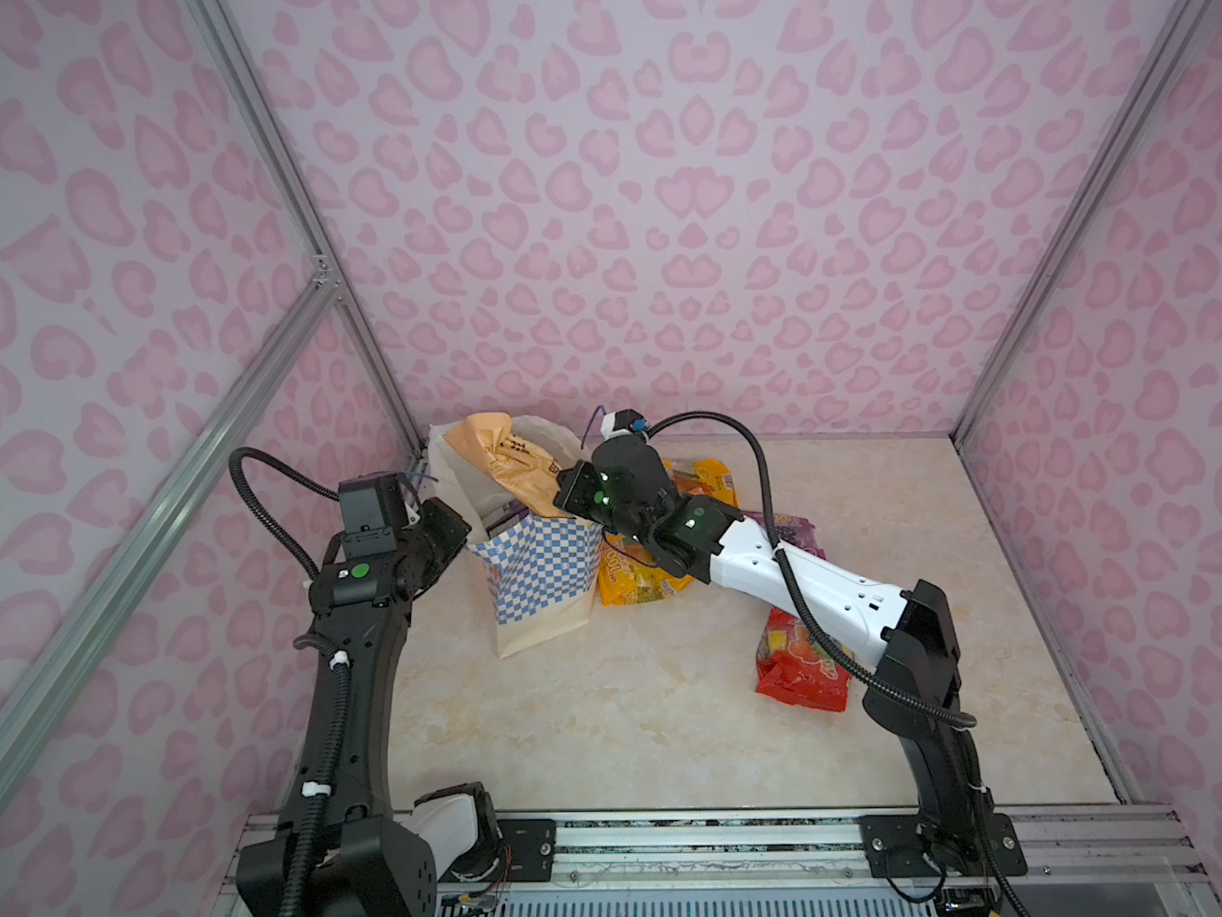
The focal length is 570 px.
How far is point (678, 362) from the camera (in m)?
1.12
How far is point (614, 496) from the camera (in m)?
0.60
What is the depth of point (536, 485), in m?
0.79
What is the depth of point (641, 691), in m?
0.89
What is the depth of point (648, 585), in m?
0.96
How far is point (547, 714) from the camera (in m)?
0.87
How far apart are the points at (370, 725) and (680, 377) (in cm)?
86.4
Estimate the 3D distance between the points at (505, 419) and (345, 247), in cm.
46.4
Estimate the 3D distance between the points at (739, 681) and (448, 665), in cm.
46.3
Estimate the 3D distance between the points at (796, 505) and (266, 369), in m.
0.89
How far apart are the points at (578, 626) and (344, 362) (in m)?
0.62
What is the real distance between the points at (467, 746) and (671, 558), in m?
0.50
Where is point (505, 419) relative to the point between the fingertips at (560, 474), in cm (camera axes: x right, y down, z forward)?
-6.8, -7.2, -2.5
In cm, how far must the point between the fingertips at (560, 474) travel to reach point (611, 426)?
11.3
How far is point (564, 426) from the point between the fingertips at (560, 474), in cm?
13.8
